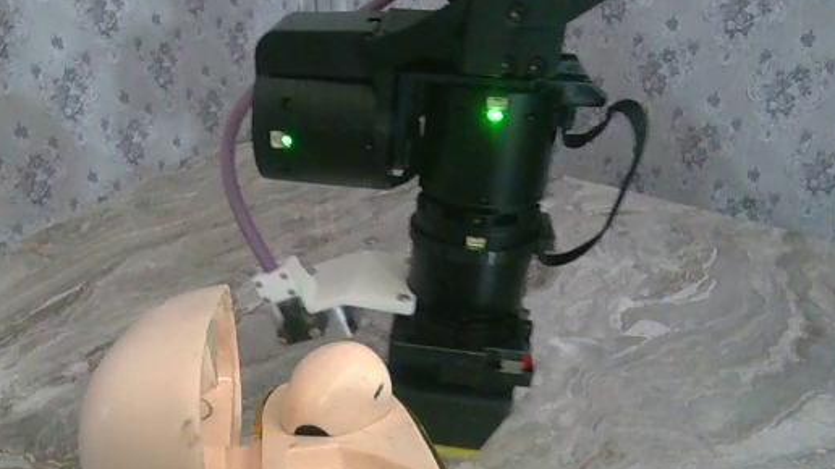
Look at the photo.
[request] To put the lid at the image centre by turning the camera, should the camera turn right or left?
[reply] left
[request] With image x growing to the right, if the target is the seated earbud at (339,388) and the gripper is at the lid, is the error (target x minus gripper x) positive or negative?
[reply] positive
